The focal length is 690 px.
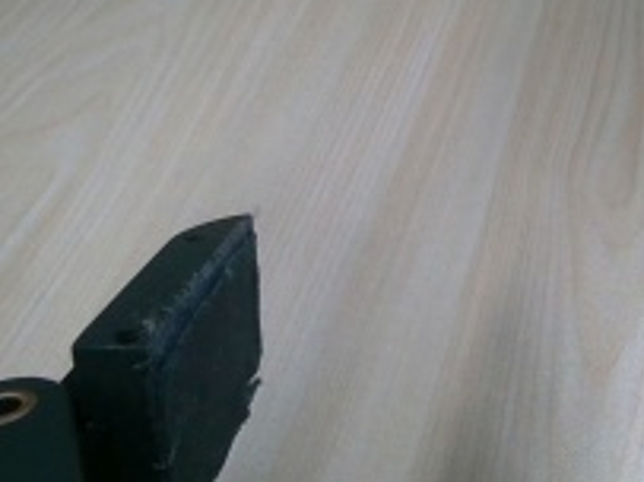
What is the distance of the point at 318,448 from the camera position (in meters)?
0.16

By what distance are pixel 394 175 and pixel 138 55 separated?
0.330 feet

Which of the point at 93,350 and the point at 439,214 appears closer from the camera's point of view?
the point at 93,350

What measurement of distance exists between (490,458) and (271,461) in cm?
4.9

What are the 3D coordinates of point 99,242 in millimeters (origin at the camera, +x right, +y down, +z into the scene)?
(-59, 0, 198)

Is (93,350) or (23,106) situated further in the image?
(23,106)

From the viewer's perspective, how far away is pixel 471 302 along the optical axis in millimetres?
175

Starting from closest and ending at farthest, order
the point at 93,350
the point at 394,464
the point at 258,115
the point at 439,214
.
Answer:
the point at 93,350 → the point at 394,464 → the point at 439,214 → the point at 258,115

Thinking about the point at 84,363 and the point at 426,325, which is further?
the point at 426,325

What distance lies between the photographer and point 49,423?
0.07 meters

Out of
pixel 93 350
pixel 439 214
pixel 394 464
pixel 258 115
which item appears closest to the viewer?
pixel 93 350

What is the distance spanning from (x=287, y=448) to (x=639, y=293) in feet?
0.32

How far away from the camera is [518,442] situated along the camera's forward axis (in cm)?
15.4

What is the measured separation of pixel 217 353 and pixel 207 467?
0.01 metres

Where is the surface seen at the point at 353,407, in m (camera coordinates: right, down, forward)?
(0.008, 0.039, 0.164)

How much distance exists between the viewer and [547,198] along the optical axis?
190 mm

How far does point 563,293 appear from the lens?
6.83 inches

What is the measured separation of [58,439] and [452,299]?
0.12 m

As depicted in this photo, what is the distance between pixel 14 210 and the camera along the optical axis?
20.7 cm

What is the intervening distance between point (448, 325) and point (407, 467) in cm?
3.7

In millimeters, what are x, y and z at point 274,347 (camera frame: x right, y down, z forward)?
(-11, 26, 175)

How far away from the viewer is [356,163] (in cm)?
20.4

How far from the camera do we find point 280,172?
0.20 meters
